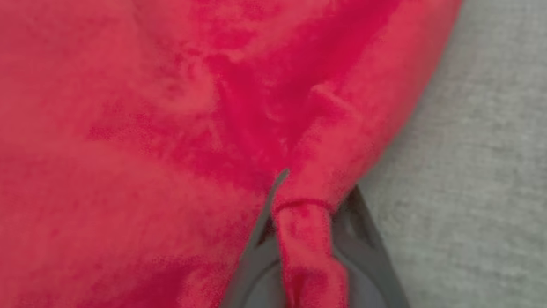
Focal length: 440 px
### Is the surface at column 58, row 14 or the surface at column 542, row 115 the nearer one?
surface at column 542, row 115

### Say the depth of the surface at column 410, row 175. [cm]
9.4

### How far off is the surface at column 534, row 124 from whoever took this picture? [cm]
9.2

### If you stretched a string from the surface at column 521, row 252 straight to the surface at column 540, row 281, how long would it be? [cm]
0.6

